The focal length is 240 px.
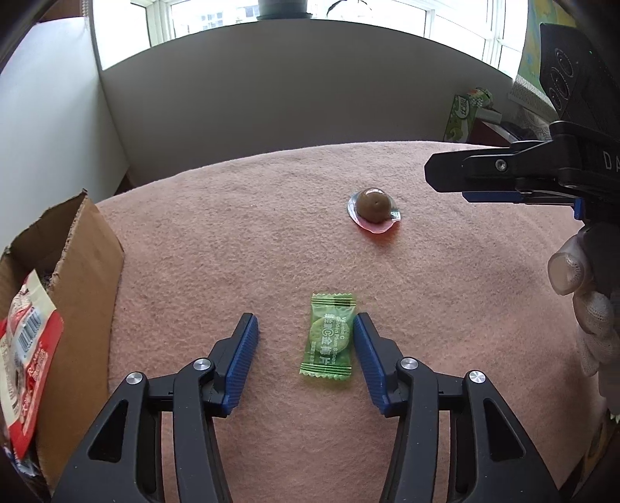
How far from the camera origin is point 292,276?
141mm

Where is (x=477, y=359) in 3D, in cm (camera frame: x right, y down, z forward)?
(10.0, 5.9, 10.2)

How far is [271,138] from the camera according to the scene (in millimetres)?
616

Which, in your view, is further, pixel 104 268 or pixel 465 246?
pixel 465 246

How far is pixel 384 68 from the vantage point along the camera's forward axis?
19.90 inches

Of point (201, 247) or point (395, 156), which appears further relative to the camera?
point (395, 156)

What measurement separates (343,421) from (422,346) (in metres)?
0.06

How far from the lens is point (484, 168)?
70mm

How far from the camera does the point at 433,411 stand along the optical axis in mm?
48

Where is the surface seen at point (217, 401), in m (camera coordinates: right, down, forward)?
(-0.029, 0.047, 0.063)

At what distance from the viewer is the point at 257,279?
0.14 m

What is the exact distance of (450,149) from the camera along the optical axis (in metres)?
0.25

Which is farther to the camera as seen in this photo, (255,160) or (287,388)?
(255,160)

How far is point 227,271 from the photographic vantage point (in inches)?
5.65

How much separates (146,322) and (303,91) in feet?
2.10

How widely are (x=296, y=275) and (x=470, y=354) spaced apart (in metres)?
0.12

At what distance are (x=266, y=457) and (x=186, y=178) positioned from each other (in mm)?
237

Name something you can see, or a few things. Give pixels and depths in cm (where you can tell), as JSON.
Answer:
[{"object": "green carton", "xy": [464, 117], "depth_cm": 60.4}, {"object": "pink cloth", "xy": [240, 240], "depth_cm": 15.9}, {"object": "brown jelly cup", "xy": [372, 208], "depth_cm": 16.0}, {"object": "cardboard box", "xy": [83, 262]}, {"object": "green wrapped candy", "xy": [330, 336], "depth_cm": 11.2}]
